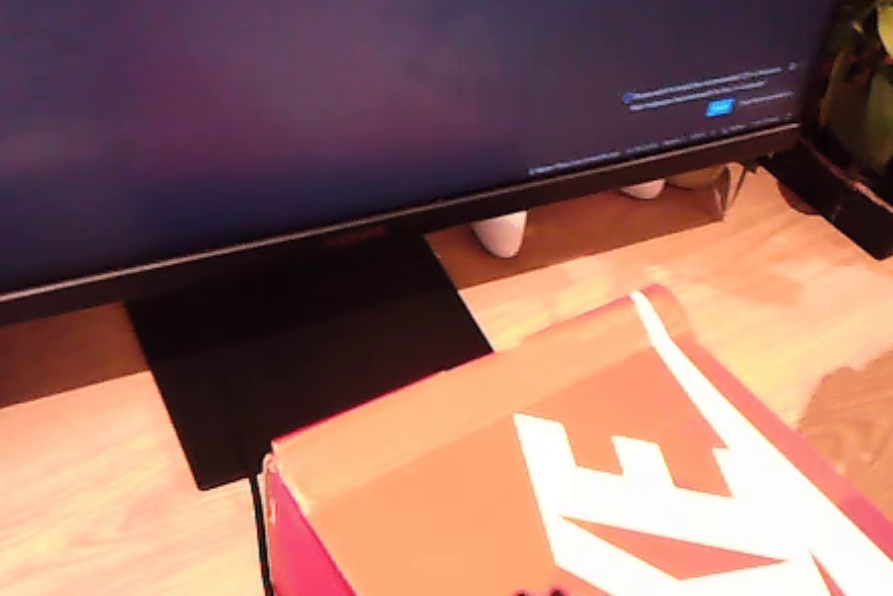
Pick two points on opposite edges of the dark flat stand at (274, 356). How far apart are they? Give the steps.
Physical size ≈ 18.5 cm
Endpoints: (165, 401), (451, 284)
Size in the image = √((451 - 165)² + (401 - 284)²) = 309 px
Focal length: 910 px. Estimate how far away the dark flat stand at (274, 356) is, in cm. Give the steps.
Depth = focal length · physical size / size in the image = 910 · 18.5 / 309 = 54.5 cm
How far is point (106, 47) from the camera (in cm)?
31.0
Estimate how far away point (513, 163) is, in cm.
44.4
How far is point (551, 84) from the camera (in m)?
0.42
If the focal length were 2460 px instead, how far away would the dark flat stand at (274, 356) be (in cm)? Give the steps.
Depth = focal length · physical size / size in the image = 2460 · 18.5 / 309 = 147.3 cm
